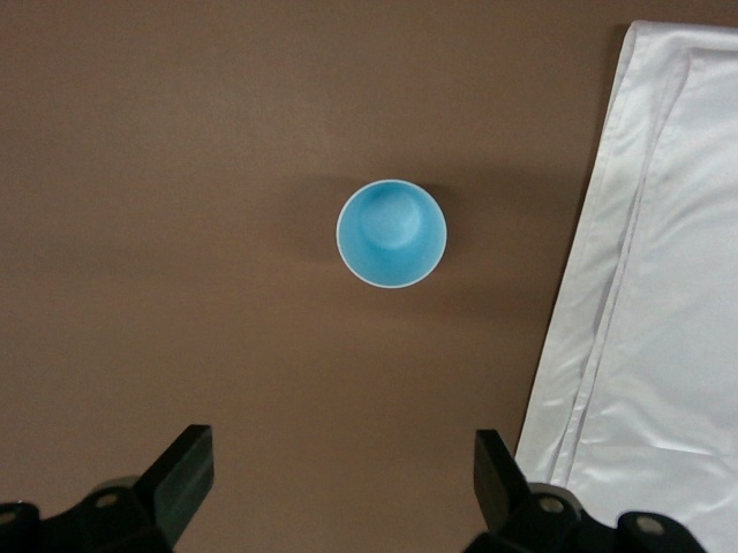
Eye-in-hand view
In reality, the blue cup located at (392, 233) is 79 mm wide.
